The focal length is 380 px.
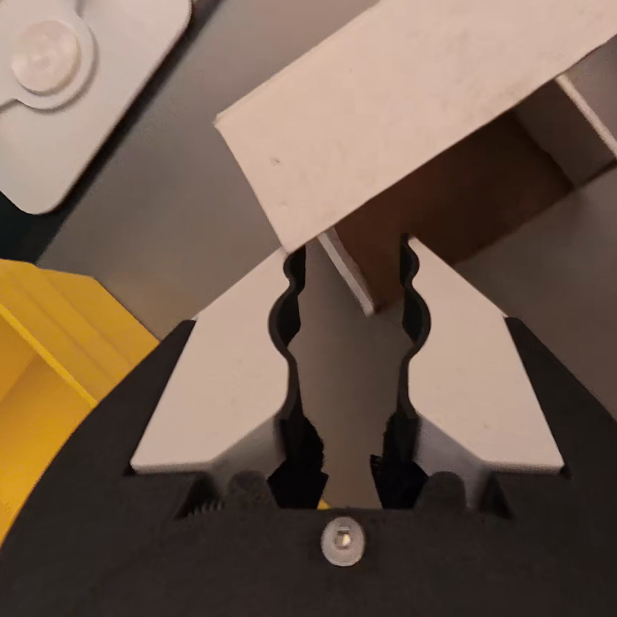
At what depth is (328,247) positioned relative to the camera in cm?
21.3

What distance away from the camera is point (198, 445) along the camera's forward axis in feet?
0.234

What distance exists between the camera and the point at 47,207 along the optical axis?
338 mm

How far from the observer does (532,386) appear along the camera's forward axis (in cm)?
7.2

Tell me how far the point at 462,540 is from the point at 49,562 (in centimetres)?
5.6

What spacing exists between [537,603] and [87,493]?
0.065 meters

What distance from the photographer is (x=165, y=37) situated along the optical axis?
0.986ft

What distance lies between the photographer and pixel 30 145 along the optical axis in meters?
0.341

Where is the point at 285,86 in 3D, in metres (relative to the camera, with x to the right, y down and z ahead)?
(-0.006, -0.071, 0.117)

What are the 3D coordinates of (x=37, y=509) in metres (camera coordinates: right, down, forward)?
(-0.039, 0.029, 0.067)

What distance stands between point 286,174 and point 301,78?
31 mm

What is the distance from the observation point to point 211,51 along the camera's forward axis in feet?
0.963

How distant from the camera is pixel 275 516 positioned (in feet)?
0.187

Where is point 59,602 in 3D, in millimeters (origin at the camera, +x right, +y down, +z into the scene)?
(-30, 36, 56)

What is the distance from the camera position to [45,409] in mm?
346

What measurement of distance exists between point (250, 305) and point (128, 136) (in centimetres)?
28.7
